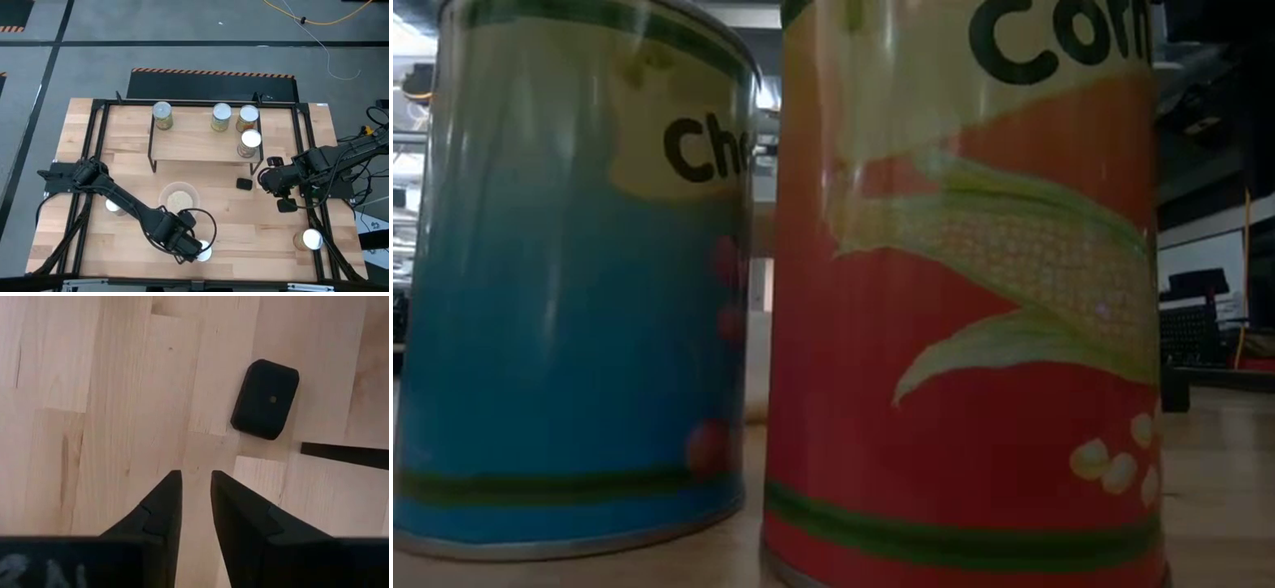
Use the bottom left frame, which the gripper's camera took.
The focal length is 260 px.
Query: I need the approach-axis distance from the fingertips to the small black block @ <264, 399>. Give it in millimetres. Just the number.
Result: 116
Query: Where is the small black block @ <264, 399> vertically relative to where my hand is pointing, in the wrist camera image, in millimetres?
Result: up: 14
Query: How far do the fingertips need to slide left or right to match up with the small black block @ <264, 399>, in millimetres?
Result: right: 64
